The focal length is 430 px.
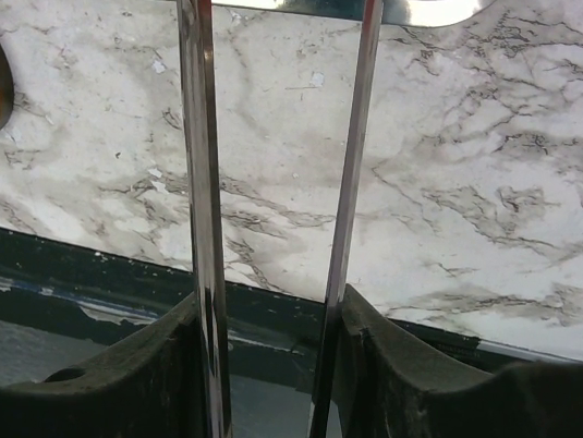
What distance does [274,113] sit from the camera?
0.758 ft

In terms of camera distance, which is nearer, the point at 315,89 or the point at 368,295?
the point at 315,89

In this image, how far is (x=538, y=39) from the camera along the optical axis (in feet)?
0.622

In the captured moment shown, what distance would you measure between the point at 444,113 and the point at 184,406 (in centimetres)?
18.7

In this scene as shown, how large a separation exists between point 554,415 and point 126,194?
11.18 inches

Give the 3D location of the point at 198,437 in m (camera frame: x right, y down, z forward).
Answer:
(-0.022, 0.053, 0.101)

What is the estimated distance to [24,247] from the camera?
1.093 feet

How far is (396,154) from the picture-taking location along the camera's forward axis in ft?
0.771

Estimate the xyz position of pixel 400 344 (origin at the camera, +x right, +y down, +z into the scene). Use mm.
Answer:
(23, 26, 88)

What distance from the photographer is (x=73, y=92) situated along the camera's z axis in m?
0.241

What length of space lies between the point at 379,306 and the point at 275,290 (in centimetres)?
7.8

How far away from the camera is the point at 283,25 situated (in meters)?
0.203

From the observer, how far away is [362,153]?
0.234 metres

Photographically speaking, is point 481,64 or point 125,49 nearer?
point 481,64

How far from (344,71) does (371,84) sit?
0.014m

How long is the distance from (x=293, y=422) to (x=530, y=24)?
0.406 metres

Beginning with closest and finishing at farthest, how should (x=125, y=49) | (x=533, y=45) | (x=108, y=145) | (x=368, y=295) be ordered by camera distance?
1. (x=533, y=45)
2. (x=125, y=49)
3. (x=108, y=145)
4. (x=368, y=295)

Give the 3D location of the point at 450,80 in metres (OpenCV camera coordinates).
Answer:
(0.076, -0.066, 0.206)

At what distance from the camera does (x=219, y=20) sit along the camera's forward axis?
0.206 meters

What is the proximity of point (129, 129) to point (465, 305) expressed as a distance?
0.250 metres

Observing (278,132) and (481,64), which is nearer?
(481,64)

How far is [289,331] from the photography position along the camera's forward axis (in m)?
0.349

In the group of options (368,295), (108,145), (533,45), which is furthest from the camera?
(368,295)
